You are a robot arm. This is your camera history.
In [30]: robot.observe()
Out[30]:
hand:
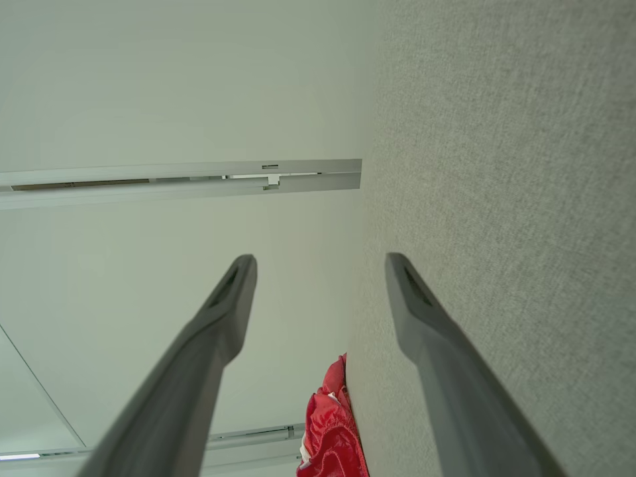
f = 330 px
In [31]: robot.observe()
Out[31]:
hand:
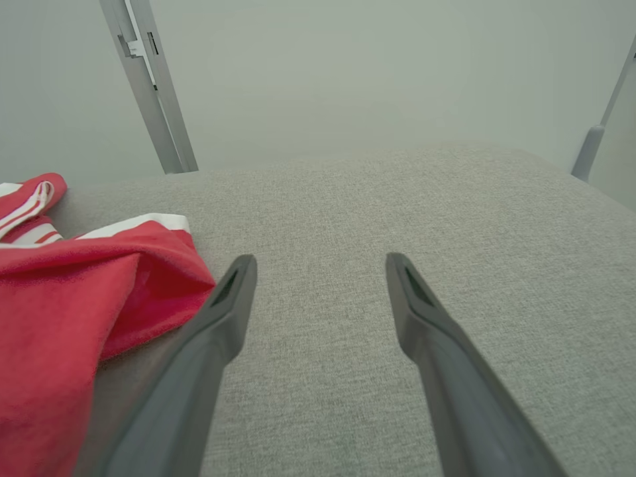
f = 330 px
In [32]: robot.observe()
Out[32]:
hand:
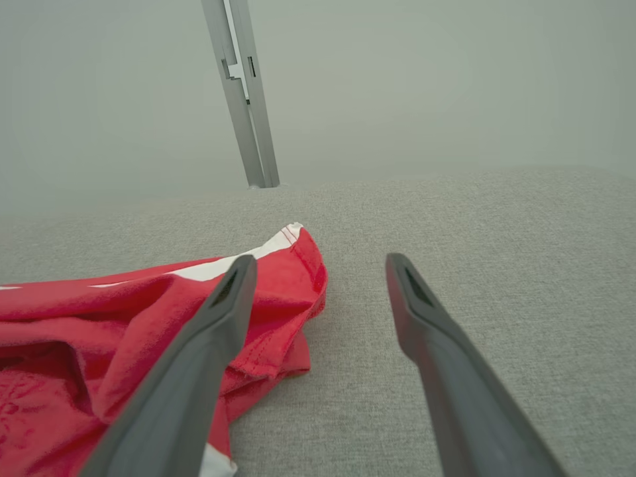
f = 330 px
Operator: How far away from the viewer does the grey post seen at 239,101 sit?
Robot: 65.8 cm
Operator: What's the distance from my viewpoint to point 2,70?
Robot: 62.2 cm
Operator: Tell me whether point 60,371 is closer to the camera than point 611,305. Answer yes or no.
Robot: Yes
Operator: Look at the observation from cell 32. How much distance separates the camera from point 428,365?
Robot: 7.5 cm
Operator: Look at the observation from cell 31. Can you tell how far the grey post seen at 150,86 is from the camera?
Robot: 60.1 cm
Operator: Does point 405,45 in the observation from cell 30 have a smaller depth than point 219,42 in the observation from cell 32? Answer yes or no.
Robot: Yes
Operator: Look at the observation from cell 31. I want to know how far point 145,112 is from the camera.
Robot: 62.5 cm
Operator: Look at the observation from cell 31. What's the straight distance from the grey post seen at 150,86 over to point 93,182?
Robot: 25.3 cm
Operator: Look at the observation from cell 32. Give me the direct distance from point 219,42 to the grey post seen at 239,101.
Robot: 10.9 cm
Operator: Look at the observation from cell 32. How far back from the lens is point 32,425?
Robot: 14.9 cm
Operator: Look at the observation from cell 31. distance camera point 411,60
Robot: 63.5 cm
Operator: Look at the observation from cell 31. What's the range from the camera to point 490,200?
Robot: 30.4 cm
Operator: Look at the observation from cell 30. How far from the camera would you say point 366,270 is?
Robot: 40.2 cm
